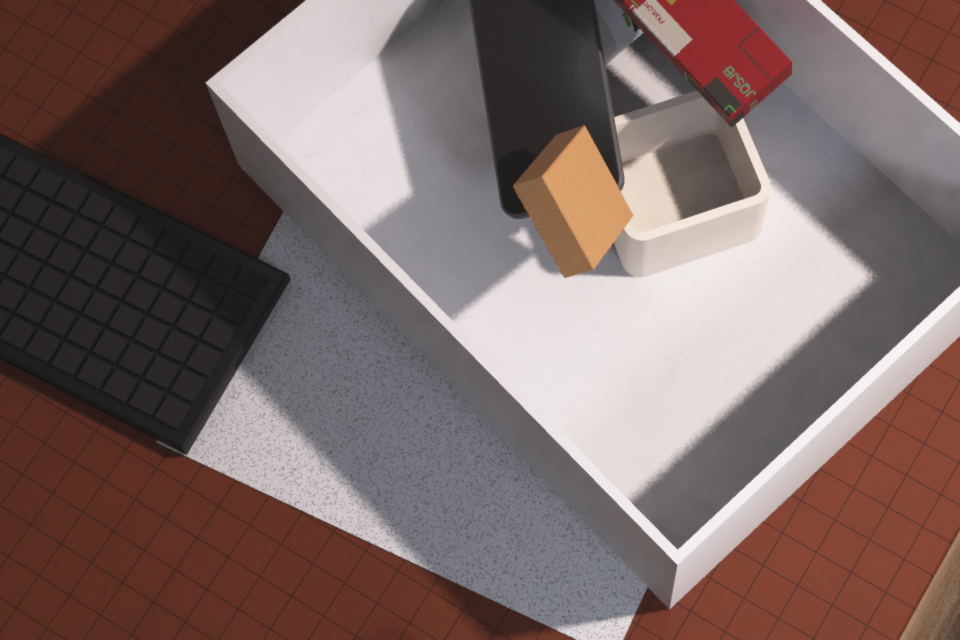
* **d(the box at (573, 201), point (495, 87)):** 12 centimeters
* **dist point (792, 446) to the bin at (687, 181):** 24 centimeters
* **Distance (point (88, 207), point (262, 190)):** 11 centimeters
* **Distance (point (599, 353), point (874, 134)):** 22 centimeters
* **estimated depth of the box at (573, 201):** 116 centimeters
